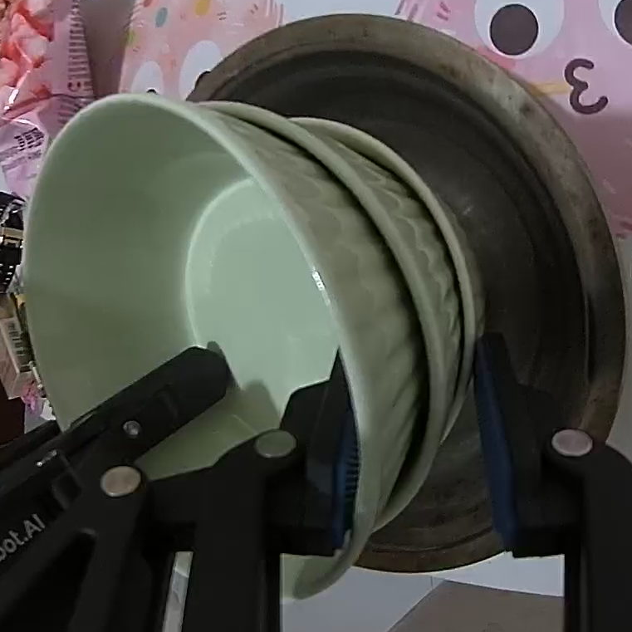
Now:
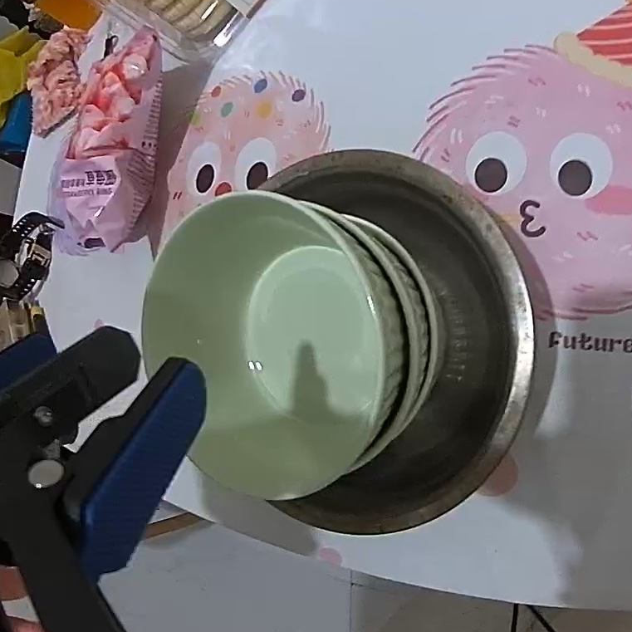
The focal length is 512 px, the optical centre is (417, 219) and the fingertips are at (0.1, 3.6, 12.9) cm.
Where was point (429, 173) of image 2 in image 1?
[416, 36]
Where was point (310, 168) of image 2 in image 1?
[243, 62]
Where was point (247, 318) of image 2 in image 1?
[184, 292]
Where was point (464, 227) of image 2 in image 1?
[482, 111]
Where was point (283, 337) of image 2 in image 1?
[237, 317]
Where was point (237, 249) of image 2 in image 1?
[139, 190]
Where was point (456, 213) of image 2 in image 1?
[466, 91]
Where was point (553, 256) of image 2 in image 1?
[624, 139]
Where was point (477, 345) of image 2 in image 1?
[527, 286]
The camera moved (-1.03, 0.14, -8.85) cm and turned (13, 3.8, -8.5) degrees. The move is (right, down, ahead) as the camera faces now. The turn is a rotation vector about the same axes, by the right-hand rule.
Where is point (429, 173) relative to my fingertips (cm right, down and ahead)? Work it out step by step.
Match in image 1: (416, 36)
Lens distortion: small
With the camera's turn undone = (416, 36) rotated by (-13, -3.8, 8.5) degrees = (400, 158)
Parallax in x = 400 − 429 = -29 px
Pixels from centre = 400 − 417 = -17 px
Depth = (focal length × move right − pixels from centre × move ahead) ÷ parallax = (512 × (-1.03) − (-17) × (-8.85)) ÷ (-29) = (-527.36 − 150.45) ÷ (-29) = -677.81 ÷ (-29) = 23.4 cm
Right of the camera = (x − centre x) × depth ÷ focal length = (429 − 417) × 23.4 ÷ 512 = 0.5 cm
Down from the camera = (y − centre y) × depth ÷ focal length = (173 − 219) × 23.4 ÷ 512 = -2.1 cm
From the fingertips = (right, down, depth) − fingertips = (0.5, -2.1, 23.4) − (0.1, 3.6, 12.9) = (0.4, -5.7, 10.5) cm
Between the fingers? no
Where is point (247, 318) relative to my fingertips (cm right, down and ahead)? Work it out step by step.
Match in image 1: (184, 292)
Lens distortion: noticeable, but triangulation still works here
With the camera's turn undone = (184, 292) rotated by (-13, -3.8, 8.5) degrees = (109, 379)
Parallax in x = 109 − 247 = -138 px
Pixels from centre = 109 − 417 = -308 px
Depth = (focal length × move right − pixels from centre × move ahead) ÷ parallax = (512 × (-1.03) − (-308) × (-8.85)) ÷ (-138) = (-527.36 − 2725.8) ÷ (-138) = -3253.16 ÷ (-138) = 23.6 cm
Right of the camera ≈ -8.3 cm
Down from the camera ≈ 4.8 cm
From the fingertips = (right, down, depth) − fingertips = (-8.3, 4.8, 23.6) − (0.1, 3.6, 12.9) = (-8.4, 1.2, 10.7) cm
Between the fingers? no
